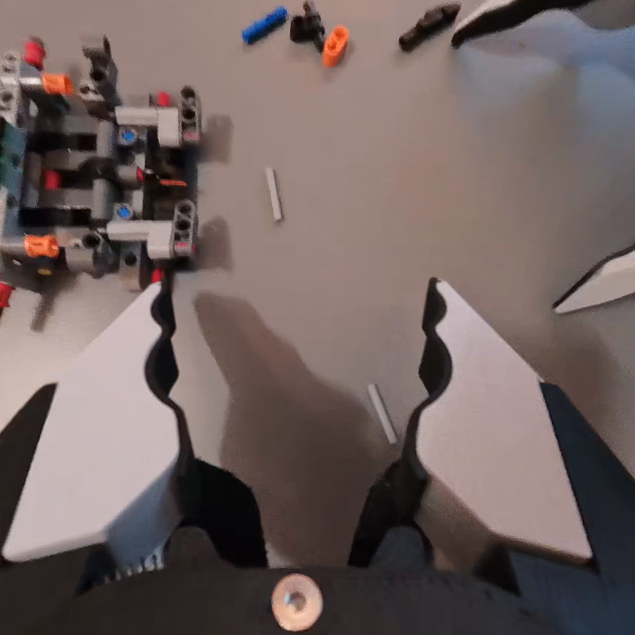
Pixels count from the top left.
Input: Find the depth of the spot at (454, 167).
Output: 18.5 cm
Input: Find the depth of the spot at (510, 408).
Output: 8.2 cm
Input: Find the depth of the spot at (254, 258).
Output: 17.0 cm
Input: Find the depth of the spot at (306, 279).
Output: 17.0 cm
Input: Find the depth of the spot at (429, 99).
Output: 19.0 cm
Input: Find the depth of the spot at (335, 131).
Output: 18.3 cm
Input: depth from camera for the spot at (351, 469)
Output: 15.7 cm
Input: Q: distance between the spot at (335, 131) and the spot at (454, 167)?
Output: 5.6 cm
